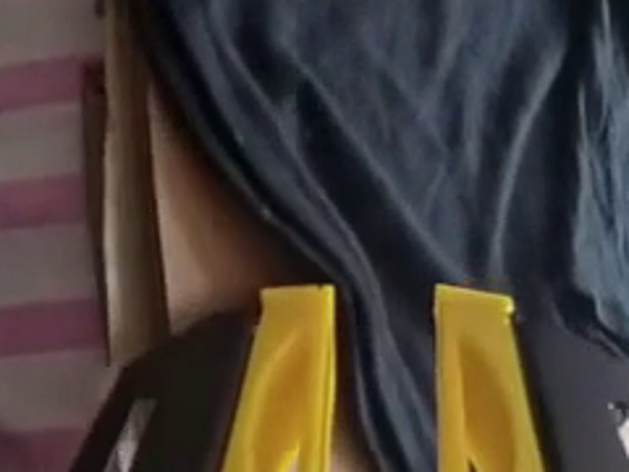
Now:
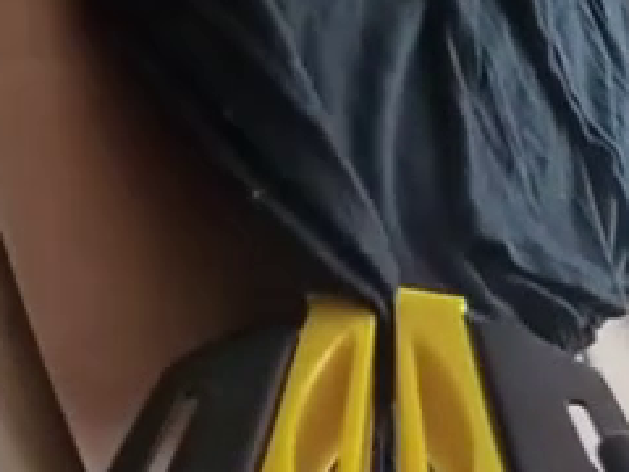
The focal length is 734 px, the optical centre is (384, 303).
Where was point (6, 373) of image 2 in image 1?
[133, 316]
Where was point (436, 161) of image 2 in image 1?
[547, 205]
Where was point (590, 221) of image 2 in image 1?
out of view
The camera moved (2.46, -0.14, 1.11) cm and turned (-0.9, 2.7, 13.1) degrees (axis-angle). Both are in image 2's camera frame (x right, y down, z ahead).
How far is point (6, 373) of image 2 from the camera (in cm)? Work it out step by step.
Match in image 1: (133, 316)
Lens distortion: too large to triangulate
Estimated depth: about 18.6 cm
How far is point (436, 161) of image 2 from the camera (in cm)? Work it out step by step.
Match in image 1: (547, 205)
Lens distortion: small
Without the rotation = (547, 205) rotated by (0.9, -2.7, -13.1) degrees = (484, 164)
Shift in x = 484 - 436 = 48 px
Pixels from centre = 484 - 384 = 100 px
Depth = (focal length * move right - pixels from centre * move ahead) / shift = (734 * 2.46 - 100 * 1.11) / 48 = (1805.64 - 111) / 48 = 1694.64 / 48 = 35.3 cm
